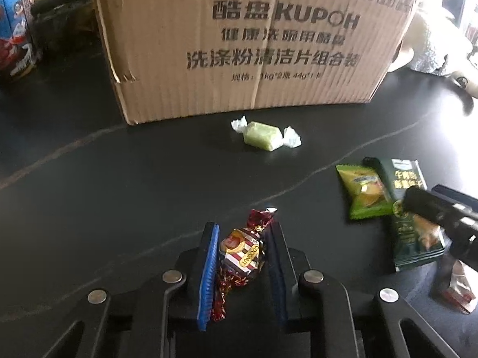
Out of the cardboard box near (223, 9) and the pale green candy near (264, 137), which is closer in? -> the cardboard box
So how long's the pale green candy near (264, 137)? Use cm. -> 3 centimetres
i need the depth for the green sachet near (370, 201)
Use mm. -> 150 millimetres
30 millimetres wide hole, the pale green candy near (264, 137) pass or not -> yes
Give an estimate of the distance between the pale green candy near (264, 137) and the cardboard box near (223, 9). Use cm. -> 9 centimetres
